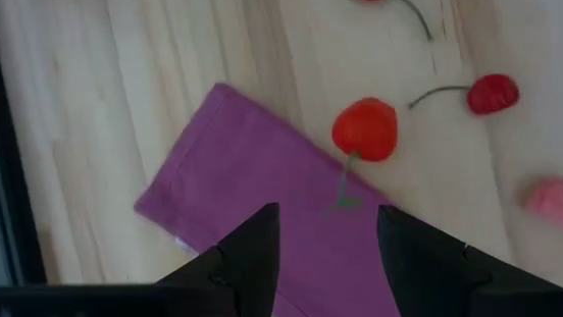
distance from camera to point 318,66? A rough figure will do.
232 millimetres
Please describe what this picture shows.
Two dark gripper fingers are positioned above a purple cloth on a light wooden surface, with several small red fruit-like objects with stems nearby and a pinkish object at the right edge.
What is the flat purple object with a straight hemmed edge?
A piece of cloth.
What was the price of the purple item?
The photo cannot tell that.
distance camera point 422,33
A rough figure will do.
211 millimetres
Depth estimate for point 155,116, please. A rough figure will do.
275 millimetres
